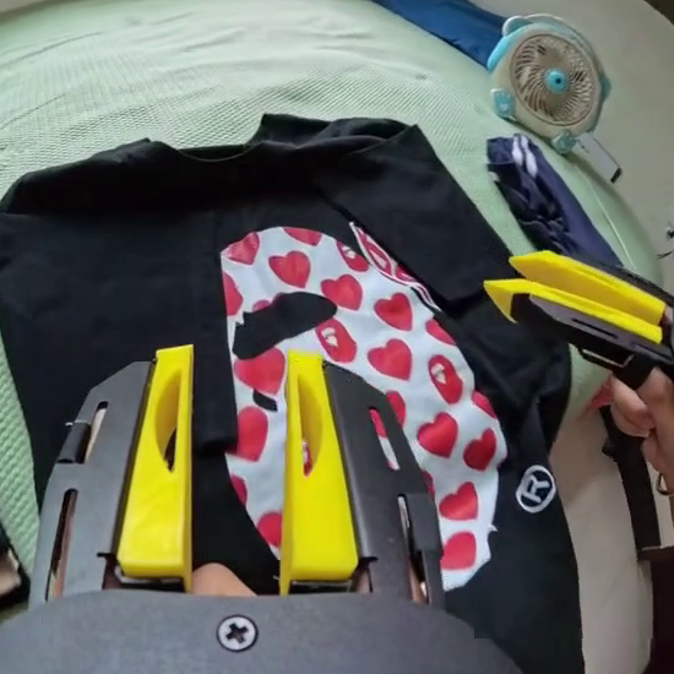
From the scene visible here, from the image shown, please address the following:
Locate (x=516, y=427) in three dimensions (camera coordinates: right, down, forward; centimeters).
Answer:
(23.8, 10.8, 41.8)

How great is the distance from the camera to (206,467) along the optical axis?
0.28 meters

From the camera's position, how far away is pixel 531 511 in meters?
0.36

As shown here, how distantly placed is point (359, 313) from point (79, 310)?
305 mm

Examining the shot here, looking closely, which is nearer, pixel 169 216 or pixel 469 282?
pixel 169 216

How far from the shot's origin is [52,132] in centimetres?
35.9

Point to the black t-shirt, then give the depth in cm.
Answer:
[141,266], 32.7 cm

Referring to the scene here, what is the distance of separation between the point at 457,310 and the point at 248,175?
1.039 feet

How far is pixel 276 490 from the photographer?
291 millimetres

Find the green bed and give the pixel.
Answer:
(141,58)

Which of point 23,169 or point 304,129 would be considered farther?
point 304,129

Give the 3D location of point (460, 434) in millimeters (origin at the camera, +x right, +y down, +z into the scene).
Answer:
(142, 104, 374)

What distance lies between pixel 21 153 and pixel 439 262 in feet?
2.06

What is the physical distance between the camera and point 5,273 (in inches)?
9.82

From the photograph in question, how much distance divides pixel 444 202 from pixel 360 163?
14.0 cm

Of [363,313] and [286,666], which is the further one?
[363,313]

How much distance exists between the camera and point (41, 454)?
0.21 meters

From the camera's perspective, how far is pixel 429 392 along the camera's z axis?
1.248 ft

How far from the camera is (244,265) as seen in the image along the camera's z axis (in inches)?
14.67
